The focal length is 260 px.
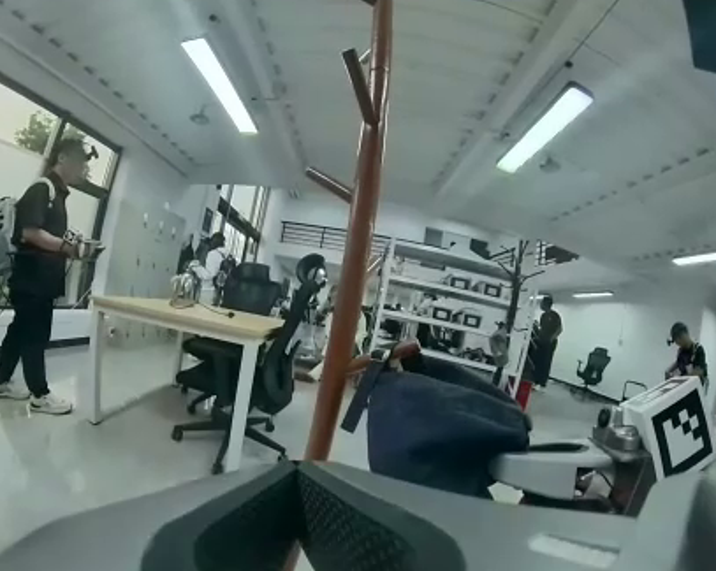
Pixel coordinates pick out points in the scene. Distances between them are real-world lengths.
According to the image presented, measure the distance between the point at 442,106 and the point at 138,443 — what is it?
11.288 feet

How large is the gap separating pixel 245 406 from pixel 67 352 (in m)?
2.462

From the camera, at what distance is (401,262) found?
336.2 centimetres

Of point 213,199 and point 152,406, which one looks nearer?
point 152,406

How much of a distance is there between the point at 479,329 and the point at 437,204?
1.893 meters

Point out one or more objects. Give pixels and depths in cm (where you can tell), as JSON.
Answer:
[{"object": "coat rack", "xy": [366, 204], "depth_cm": 33.1}, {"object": "cap", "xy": [445, 426]}]

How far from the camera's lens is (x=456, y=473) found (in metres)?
0.198

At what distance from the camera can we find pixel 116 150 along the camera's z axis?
241.4 cm

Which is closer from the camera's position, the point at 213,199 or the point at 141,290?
the point at 141,290

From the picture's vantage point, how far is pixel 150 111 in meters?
2.333

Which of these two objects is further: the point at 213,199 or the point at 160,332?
the point at 213,199

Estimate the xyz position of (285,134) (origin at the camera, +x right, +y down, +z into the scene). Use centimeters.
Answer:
(-71.3, -169.5, 275.2)

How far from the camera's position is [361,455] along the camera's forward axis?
1.543 m

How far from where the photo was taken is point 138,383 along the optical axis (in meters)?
1.550

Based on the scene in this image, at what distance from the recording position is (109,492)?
55.2cm

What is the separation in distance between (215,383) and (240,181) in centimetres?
361.9

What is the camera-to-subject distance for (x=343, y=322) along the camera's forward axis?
12.41 inches

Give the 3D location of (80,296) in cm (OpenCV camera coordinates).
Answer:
(-332.3, -3.5, 216.0)
